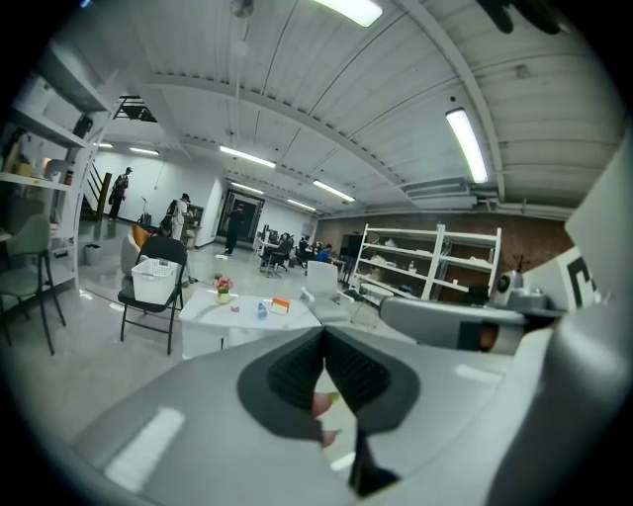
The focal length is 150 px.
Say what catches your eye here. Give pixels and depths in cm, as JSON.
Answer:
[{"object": "table", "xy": [247, 317], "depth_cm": 93.0}]

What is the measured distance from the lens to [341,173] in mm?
3311

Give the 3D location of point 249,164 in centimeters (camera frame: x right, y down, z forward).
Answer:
(-209.4, -260.5, 377.7)

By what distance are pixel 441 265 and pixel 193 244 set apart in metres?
6.383

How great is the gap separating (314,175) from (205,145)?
9.469 ft

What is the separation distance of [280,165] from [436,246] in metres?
3.992

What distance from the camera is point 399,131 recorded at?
162.3cm

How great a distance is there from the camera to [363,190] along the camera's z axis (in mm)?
3888

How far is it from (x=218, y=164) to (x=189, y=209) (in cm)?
164.5

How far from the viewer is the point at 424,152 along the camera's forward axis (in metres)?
1.806

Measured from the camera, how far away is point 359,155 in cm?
220.1

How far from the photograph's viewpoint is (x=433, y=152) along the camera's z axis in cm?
171.4

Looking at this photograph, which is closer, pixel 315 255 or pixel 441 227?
pixel 441 227

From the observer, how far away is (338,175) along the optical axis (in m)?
3.441

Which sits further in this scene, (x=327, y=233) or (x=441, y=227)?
(x=327, y=233)

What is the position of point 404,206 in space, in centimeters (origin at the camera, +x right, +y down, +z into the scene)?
(235.3, -132.8, 381.5)

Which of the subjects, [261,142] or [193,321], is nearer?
[193,321]

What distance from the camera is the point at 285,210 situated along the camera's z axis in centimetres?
559.1
